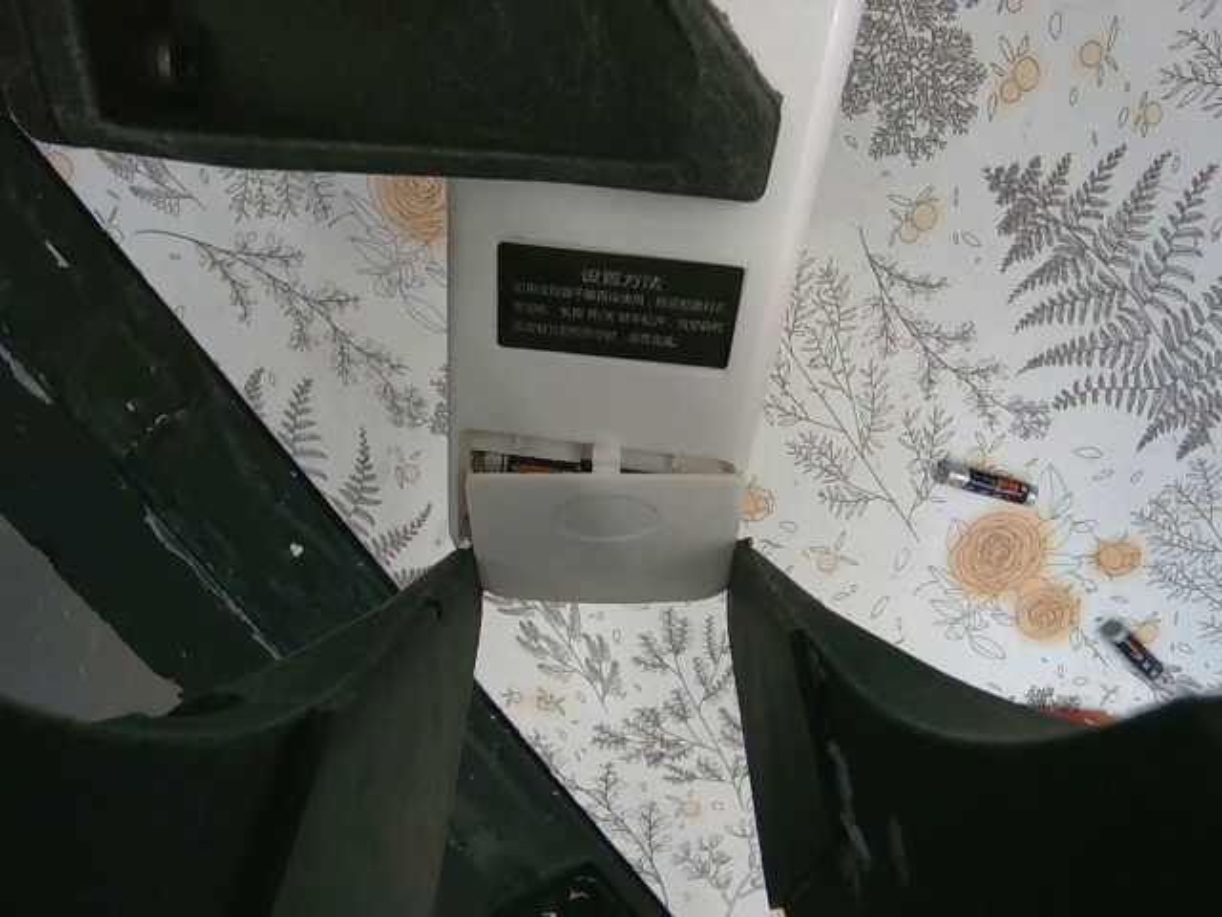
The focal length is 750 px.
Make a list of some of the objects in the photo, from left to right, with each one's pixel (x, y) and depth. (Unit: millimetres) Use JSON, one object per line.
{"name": "small cylindrical battery", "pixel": [482, 461], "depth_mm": 133}
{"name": "small cylindrical battery", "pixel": [1001, 486], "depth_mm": 316}
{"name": "small cylindrical battery", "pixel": [1116, 633], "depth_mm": 342}

